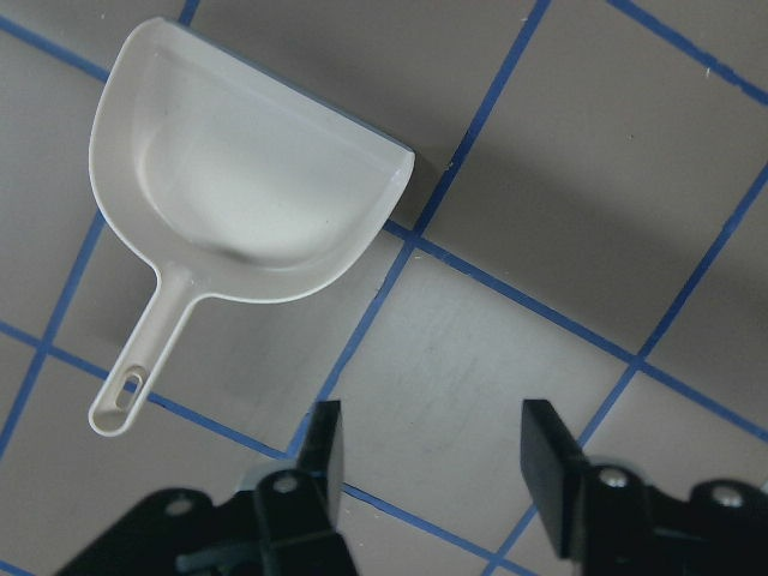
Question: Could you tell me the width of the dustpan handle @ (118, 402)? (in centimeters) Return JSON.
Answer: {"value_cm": 3.1}

